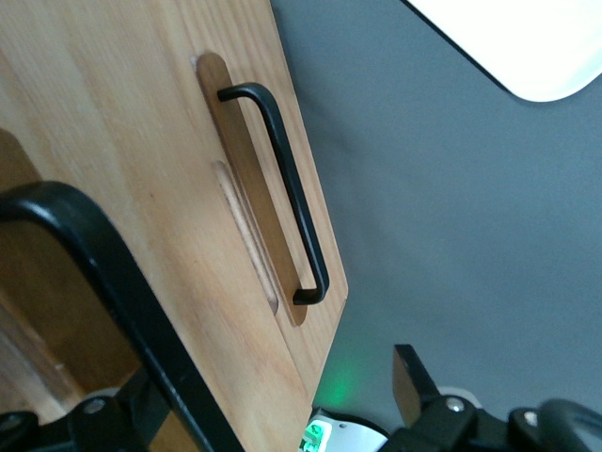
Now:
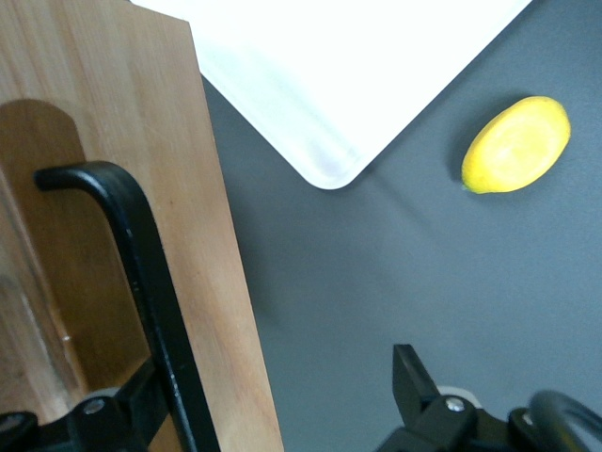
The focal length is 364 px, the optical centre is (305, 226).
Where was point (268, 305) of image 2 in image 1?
[428, 254]
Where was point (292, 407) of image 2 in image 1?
[446, 358]
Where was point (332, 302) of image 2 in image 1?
[518, 244]
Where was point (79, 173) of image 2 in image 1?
moved
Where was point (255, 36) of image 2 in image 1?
out of view
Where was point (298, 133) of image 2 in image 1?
[503, 27]
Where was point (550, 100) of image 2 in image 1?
out of view
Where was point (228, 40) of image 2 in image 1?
out of view
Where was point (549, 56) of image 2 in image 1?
out of view
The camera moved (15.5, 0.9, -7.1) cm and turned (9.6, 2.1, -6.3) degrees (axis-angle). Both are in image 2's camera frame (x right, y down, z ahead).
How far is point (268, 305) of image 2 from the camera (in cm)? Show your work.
In image 1: (428, 254)
Lens distortion: small
Corrected for the turn = (428, 254) rotated by (-9.6, -2.1, 6.3) degrees = (410, 329)
Parallax in x = 410 - 268 = 142 px
Pixels from centre = 410 - 305 = 105 px
Depth = (focal length * move right - pixels from centre * move ahead) / parallax = (364 * 15.5 - 105 * (-7.1)) / 142 = (5642 - (-745.5)) / 142 = 6387.5 / 142 = 45.0 cm
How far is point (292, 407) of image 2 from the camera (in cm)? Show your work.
In image 1: (446, 358)
Lens distortion: small
Corrected for the turn = (446, 358) rotated by (-9.6, -2.1, 6.3) degrees = (422, 445)
Parallax in x = 422 - 292 = 130 px
Pixels from centre = 422 - 305 = 117 px
Depth = (focal length * move right - pixels from centre * move ahead) / parallax = (364 * 15.5 - 117 * (-7.1)) / 130 = (5642 - (-830.7)) / 130 = 6472.7 / 130 = 49.8 cm
